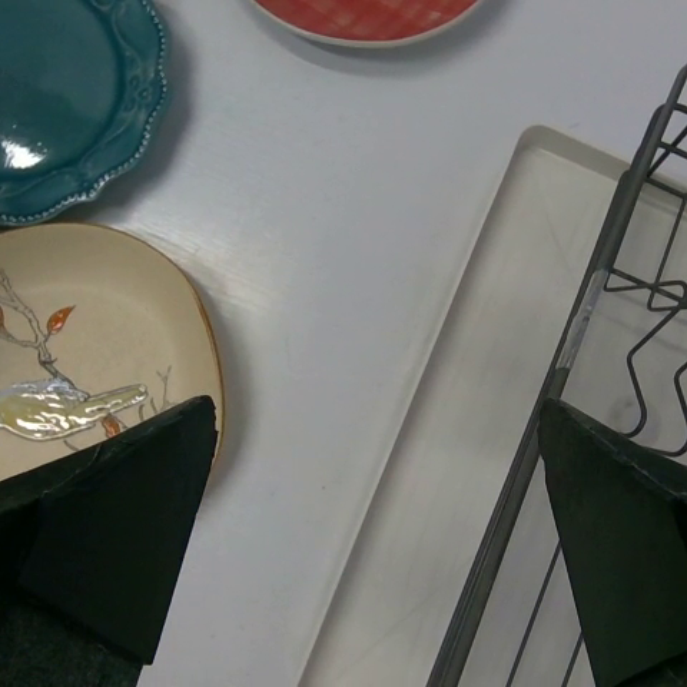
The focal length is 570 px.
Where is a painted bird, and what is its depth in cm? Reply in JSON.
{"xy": [47, 408], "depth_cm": 34.8}
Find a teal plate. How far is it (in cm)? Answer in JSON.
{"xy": [47, 89], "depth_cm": 35.6}
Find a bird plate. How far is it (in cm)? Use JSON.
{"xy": [66, 332], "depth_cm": 35.2}
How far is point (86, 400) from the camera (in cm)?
35.0
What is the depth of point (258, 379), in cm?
36.0
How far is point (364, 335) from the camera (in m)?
0.37
